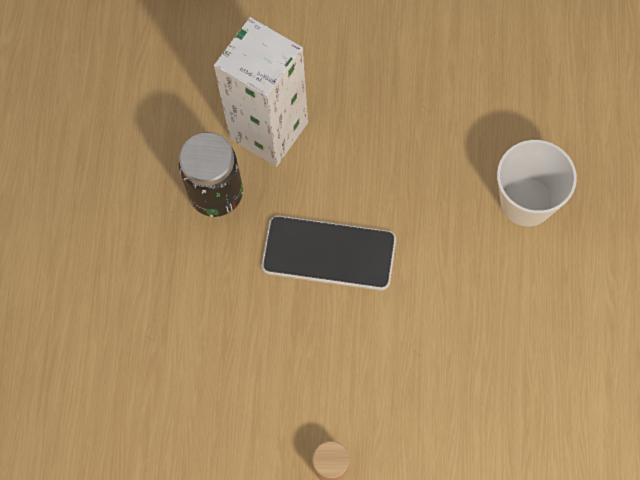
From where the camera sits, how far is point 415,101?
1.53 metres

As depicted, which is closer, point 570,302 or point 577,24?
point 570,302

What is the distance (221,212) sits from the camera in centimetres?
147.0

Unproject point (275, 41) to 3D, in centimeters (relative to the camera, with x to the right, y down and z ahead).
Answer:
(-4.8, -21.4, 134.0)

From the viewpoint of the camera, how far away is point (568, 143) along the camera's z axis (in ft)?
4.95

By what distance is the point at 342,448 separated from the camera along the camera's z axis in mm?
1344

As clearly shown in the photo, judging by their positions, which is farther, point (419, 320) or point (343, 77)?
point (343, 77)

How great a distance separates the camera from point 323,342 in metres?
1.43

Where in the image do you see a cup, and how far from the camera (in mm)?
(534,181), 1489 mm

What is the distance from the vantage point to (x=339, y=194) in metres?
1.49

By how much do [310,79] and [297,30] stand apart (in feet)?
0.23

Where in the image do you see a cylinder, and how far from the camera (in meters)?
(331, 461), 1.340 meters

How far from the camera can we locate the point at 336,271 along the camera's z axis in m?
1.45

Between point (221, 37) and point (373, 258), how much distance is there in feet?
1.15

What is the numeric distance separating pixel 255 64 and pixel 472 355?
41.3 centimetres

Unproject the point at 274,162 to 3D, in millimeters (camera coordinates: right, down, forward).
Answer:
(-55, -93, 1495)

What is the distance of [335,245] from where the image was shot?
146.4 centimetres

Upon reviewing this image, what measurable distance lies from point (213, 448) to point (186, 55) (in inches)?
19.48
